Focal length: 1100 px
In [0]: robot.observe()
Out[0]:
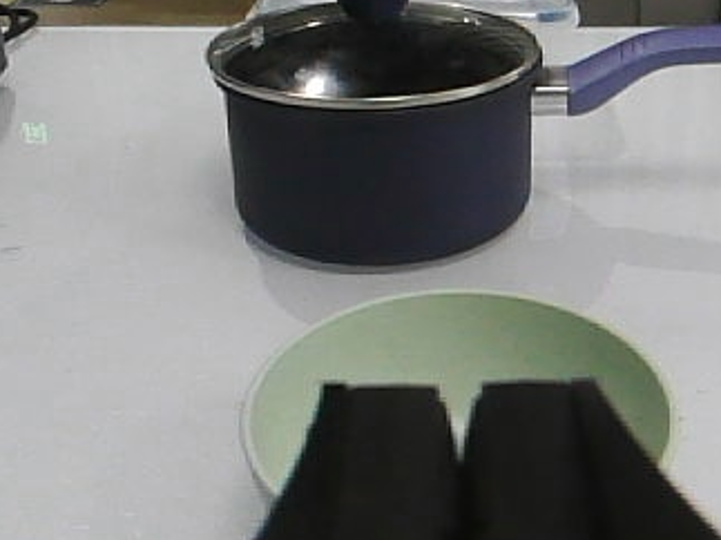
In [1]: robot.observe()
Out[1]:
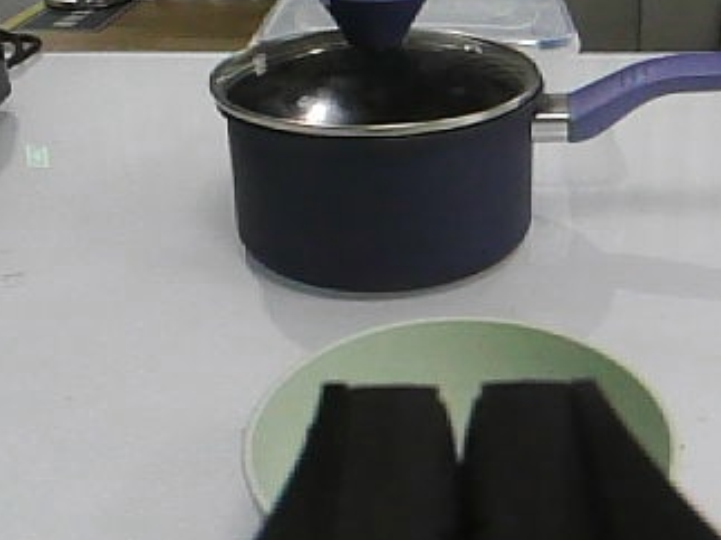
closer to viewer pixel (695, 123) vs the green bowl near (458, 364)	the green bowl near (458, 364)
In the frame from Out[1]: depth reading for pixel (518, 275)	0.561 meters
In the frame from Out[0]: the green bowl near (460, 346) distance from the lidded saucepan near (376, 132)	0.132 meters
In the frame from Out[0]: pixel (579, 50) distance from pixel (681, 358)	0.427 meters
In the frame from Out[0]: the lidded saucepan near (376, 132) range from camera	0.505 meters
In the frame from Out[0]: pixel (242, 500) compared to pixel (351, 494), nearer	pixel (351, 494)
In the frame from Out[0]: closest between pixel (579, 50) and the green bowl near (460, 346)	the green bowl near (460, 346)
